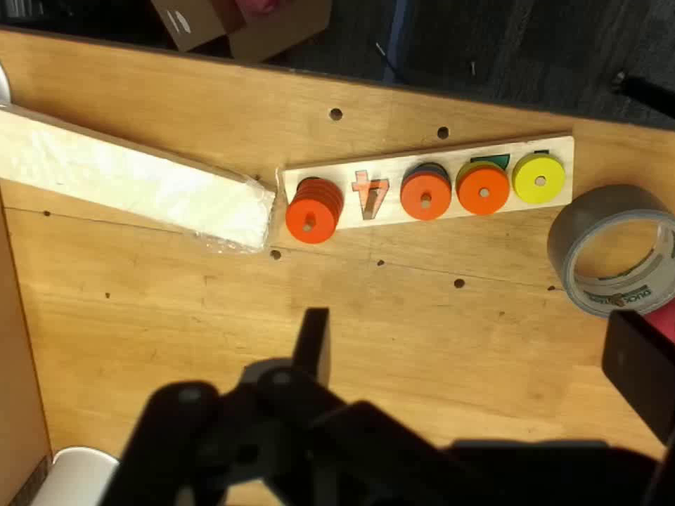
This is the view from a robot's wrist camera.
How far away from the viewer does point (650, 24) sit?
1122 mm, roughly.
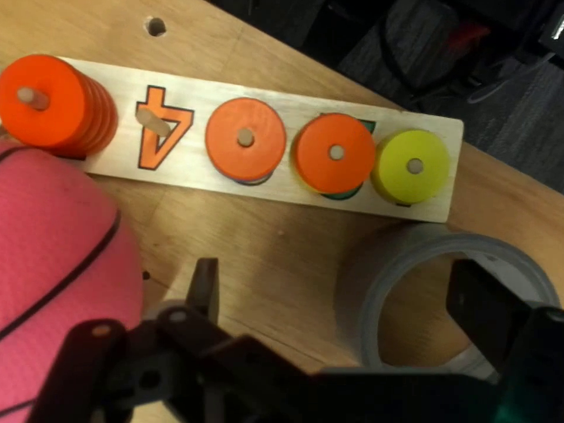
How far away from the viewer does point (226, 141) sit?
191 mm, roughly.
